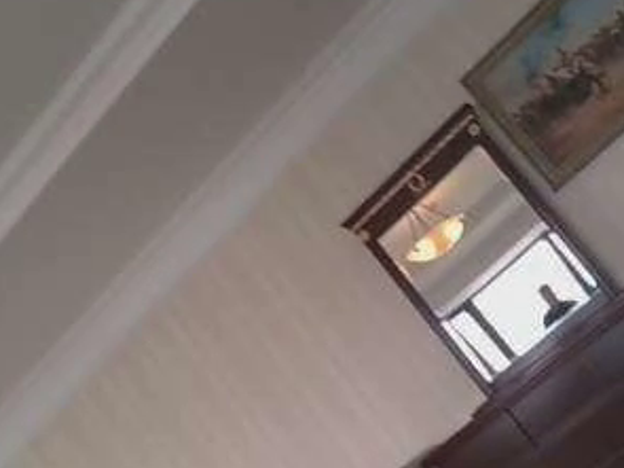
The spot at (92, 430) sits 4.36 m from the camera.
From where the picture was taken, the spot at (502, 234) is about 3.38 m away.
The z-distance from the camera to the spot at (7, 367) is 4.14 m.
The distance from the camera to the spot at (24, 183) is 3.17 m.
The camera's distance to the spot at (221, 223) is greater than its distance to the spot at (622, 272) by 0.82 m.
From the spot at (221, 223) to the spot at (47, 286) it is 0.81 m.
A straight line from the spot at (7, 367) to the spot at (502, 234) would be 2.45 m long.
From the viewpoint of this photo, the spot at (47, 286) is 3.79 m away.
